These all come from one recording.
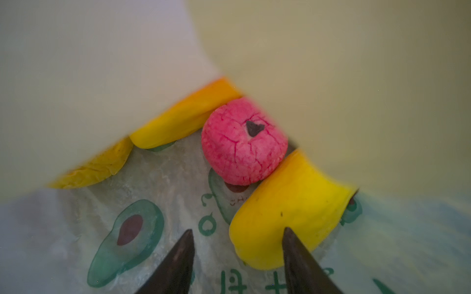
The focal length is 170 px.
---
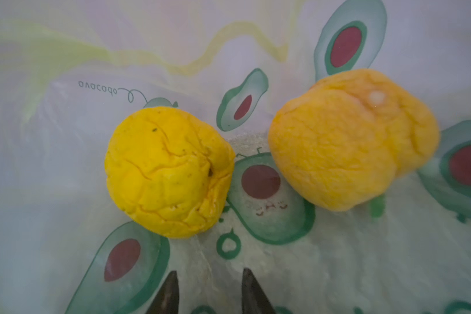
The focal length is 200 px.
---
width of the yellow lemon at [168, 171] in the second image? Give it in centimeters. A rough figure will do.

About 7 centimeters.

